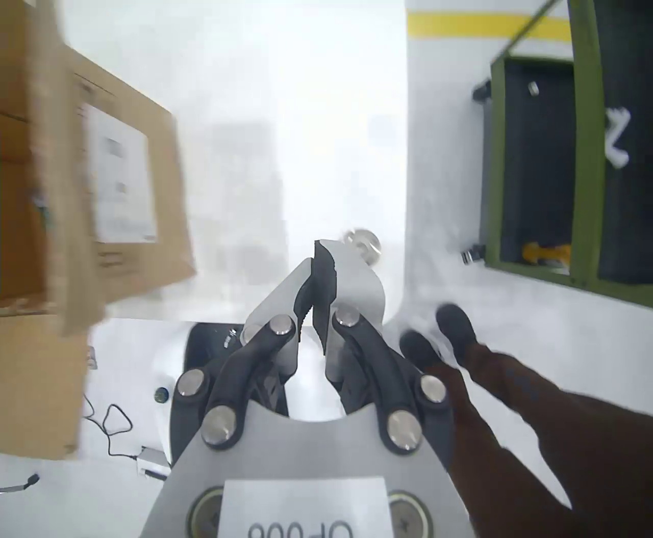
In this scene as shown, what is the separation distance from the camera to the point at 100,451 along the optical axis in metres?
1.196

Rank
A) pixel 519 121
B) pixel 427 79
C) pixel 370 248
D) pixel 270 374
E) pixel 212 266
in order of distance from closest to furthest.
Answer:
1. pixel 270 374
2. pixel 370 248
3. pixel 212 266
4. pixel 519 121
5. pixel 427 79

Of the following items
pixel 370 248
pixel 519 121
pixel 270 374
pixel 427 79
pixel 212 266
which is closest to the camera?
pixel 270 374

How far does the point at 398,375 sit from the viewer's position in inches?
2.70

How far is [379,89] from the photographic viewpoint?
0.305m

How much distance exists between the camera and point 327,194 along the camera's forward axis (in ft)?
1.081

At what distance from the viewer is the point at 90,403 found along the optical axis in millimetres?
1175

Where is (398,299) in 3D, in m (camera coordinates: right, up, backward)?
(0.117, -0.053, -0.335)

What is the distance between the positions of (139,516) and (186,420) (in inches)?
78.40

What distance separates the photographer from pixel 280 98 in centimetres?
32.2

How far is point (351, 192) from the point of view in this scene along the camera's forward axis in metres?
0.325

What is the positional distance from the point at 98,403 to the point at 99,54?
1510 mm

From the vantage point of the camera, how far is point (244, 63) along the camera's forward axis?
32.2 cm

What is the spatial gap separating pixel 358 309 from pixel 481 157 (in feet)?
3.431

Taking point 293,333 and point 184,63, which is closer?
point 293,333

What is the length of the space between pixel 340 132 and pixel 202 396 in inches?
13.08

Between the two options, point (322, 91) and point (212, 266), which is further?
point (212, 266)

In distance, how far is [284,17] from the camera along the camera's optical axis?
307 mm

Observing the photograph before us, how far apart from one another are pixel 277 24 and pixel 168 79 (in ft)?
0.564

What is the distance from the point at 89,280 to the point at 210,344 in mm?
661

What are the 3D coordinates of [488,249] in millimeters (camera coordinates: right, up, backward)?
(591, 42, -789)

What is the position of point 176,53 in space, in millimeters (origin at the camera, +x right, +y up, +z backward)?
(-193, 299, -331)
